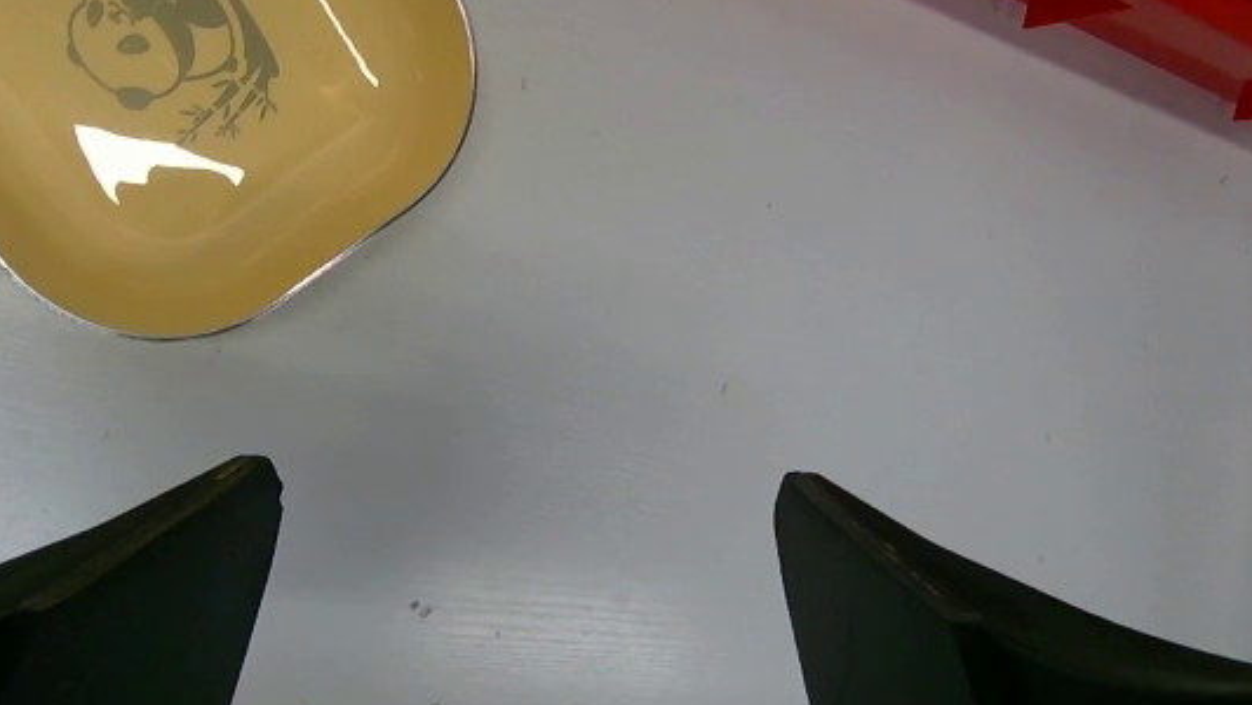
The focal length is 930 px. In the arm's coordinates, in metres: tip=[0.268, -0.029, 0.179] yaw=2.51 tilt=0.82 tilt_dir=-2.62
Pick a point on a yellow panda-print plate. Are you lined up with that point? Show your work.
Yellow panda-print plate: pixel (137, 52)
Going straight down, the gripper lands at: (340, 359)
Error right in the image ≈ -0.056 m
Error up in the image ≈ 0.092 m
Image right, in the arm's axes = (cos(yaw), sin(yaw)) = (cos(2.51), sin(2.51)) = (-0.807, 0.590)
Image up, in the arm's axes = (-sin(yaw), cos(yaw)) = (-0.590, -0.807)
Move = error right * image right + error up * image up = -0.056 * (-0.807, 0.590) + 0.092 * (-0.590, -0.807) = (-0.009, -0.107) m
Goal = tip + move = (0.268, -0.029) + (-0.009, -0.107) = (0.259, -0.136) m
Length of the move = sqrt((-0.009)^2 + (-0.107)^2) = 0.107 m
Lined up (within 0.02 m)? 0.107 >= 0.02, so no
